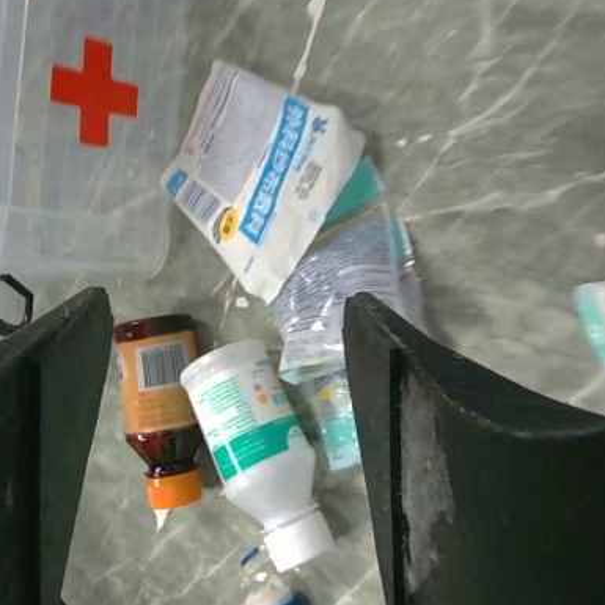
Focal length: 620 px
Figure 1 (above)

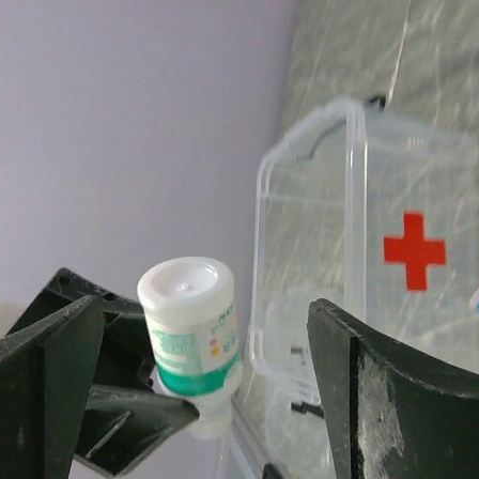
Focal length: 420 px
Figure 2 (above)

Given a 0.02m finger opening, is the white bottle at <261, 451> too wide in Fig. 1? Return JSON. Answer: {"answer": true}
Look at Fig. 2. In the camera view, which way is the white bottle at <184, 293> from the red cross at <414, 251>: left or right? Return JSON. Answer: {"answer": "left"}
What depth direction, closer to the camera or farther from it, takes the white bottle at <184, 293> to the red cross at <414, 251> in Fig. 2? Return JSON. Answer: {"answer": "farther"}
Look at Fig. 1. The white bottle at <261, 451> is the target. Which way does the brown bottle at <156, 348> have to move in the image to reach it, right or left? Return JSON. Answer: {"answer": "right"}
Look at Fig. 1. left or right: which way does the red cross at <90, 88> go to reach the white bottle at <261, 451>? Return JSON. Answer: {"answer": "right"}
